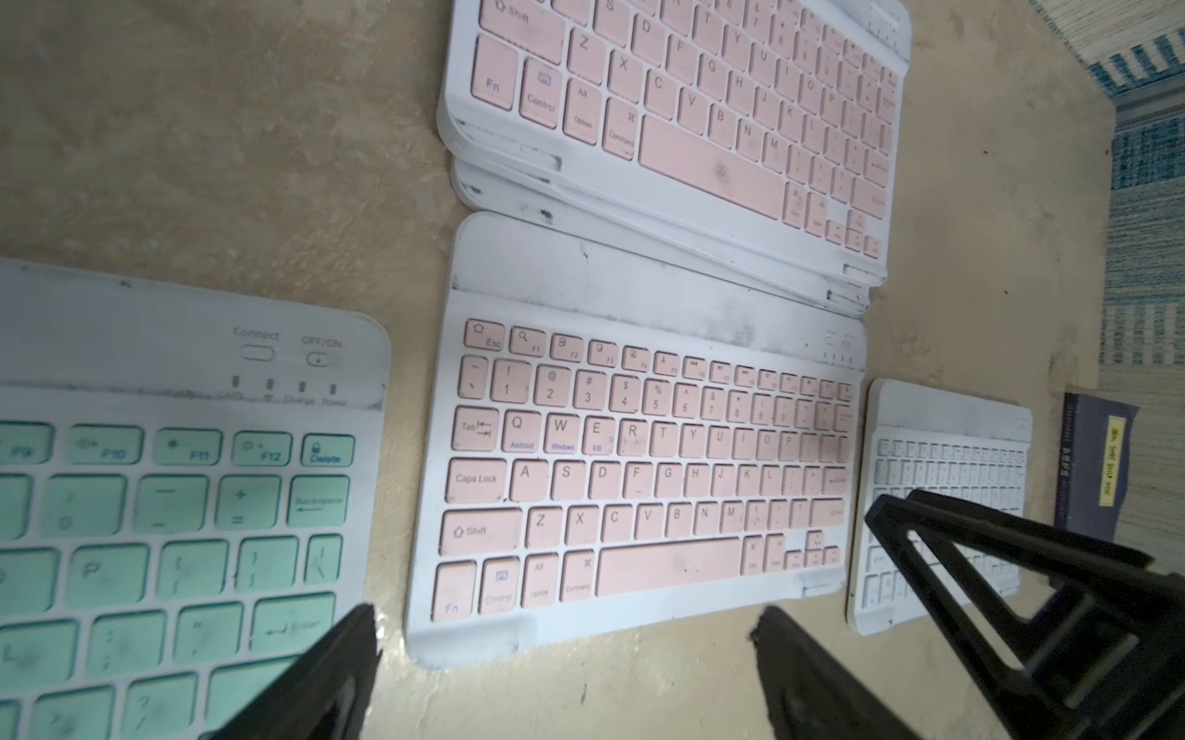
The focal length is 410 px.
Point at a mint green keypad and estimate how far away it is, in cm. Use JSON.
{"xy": [318, 497], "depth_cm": 12.4}
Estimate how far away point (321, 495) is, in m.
0.124
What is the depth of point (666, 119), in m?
0.165
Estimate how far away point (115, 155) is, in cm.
10.2
